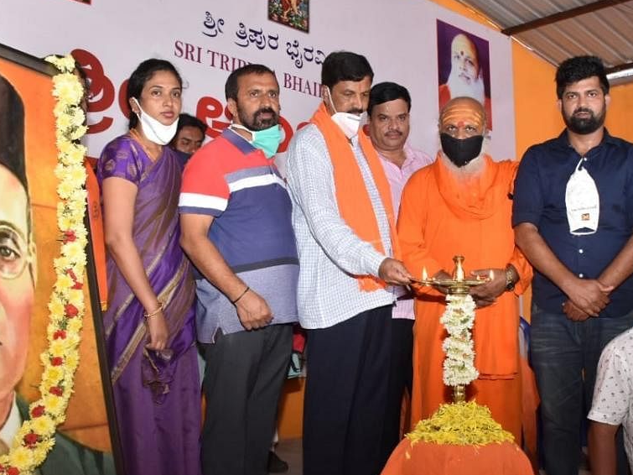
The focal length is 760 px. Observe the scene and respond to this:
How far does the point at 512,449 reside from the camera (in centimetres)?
225

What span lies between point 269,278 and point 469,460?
1.18 metres

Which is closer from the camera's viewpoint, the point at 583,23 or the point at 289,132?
the point at 289,132

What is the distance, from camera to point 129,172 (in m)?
2.93

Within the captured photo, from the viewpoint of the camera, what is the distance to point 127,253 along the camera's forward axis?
2.87 m

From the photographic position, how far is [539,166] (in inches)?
126

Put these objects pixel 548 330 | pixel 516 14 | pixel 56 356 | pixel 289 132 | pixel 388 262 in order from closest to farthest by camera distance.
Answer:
pixel 56 356 → pixel 388 262 → pixel 548 330 → pixel 289 132 → pixel 516 14

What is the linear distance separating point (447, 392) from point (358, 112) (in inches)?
49.1

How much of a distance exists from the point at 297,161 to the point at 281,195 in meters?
0.16

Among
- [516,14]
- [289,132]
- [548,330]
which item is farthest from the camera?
[516,14]

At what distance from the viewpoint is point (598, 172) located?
10.2 ft

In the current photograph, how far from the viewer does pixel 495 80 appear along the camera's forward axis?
304 inches

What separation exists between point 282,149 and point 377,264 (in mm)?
2680

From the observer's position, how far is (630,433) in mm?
2721

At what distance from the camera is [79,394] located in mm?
2029

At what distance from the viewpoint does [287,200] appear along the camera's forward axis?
3182 mm

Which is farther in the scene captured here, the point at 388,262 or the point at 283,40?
the point at 283,40

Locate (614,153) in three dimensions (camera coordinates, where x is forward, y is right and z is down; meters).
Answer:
(3.15, 1.24, -0.35)

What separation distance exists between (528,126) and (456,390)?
6360mm

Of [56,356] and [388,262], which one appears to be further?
[388,262]

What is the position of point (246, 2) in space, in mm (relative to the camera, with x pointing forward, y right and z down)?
(5208, -473, -1585)

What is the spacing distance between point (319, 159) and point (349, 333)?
72 cm

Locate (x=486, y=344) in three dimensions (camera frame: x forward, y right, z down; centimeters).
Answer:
(321, 72, 45)
